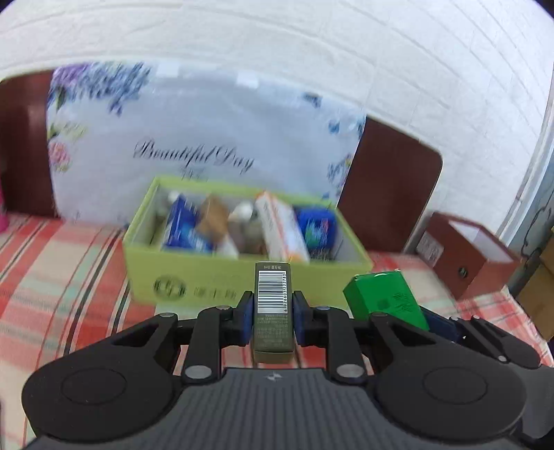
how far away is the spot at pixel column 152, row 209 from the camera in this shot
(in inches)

I'd say 12.6 in.

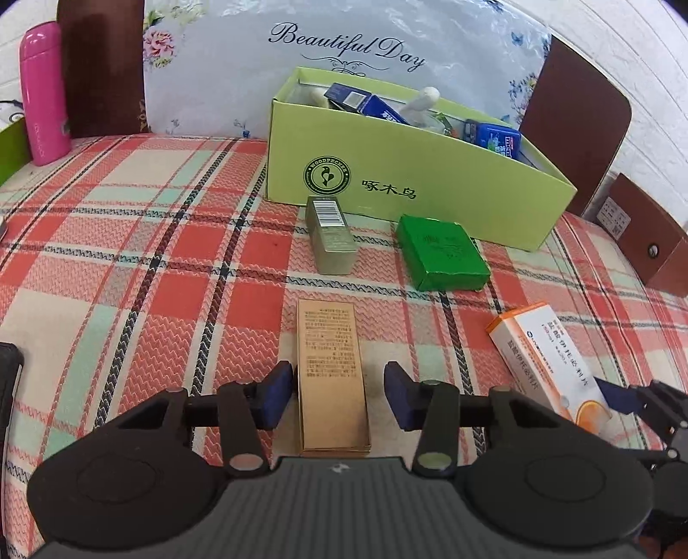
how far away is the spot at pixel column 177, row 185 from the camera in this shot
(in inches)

I'd say 9.7 in.

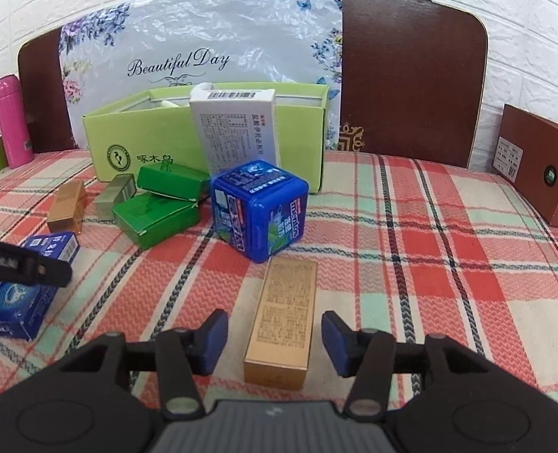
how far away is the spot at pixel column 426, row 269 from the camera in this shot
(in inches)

I'd say 8.7 in.

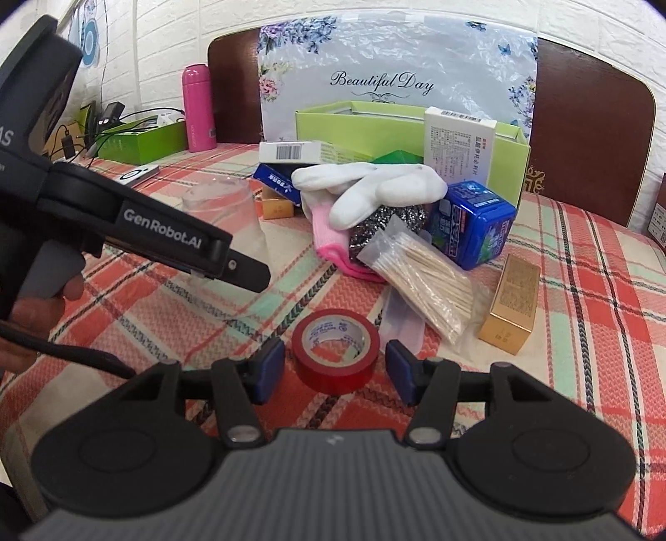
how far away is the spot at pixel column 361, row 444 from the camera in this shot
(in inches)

I'd say 2.1 in.

